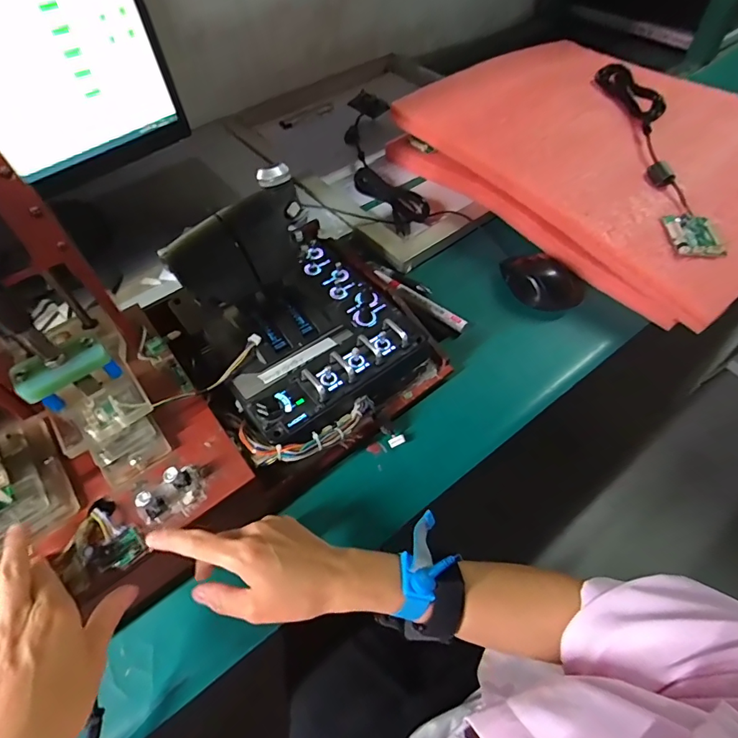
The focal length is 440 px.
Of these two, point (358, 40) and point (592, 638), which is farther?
point (358, 40)

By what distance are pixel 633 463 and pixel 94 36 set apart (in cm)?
152.7

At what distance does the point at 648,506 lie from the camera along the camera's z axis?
1.354m

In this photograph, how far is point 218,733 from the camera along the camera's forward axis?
562mm

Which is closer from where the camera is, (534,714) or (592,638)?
(534,714)

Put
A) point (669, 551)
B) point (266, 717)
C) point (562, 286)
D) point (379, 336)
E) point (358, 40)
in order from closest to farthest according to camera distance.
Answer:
point (379, 336) < point (562, 286) < point (266, 717) < point (358, 40) < point (669, 551)

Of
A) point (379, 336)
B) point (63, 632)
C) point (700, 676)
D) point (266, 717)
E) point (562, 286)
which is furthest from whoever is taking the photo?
point (266, 717)

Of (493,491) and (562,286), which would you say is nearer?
(562,286)

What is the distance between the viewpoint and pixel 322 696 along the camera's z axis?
1.576 feet

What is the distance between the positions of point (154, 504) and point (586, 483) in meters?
1.407

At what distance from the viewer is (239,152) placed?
29.50 inches

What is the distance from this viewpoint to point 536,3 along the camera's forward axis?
1057 millimetres

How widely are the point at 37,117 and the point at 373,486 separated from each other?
0.601m

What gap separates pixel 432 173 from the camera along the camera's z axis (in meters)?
0.681

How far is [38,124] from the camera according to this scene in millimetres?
549

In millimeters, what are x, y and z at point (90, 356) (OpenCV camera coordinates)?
(-204, -9, 326)

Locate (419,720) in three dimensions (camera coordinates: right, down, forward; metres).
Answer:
(0.051, 0.355, 0.448)

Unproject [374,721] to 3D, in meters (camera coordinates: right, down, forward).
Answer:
(0.005, 0.361, 0.455)

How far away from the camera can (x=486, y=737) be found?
255 mm

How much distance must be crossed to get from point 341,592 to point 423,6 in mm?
1263

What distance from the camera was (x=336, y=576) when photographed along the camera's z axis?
30.7cm

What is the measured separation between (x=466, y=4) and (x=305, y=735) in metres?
1.412

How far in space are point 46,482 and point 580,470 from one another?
1427 millimetres
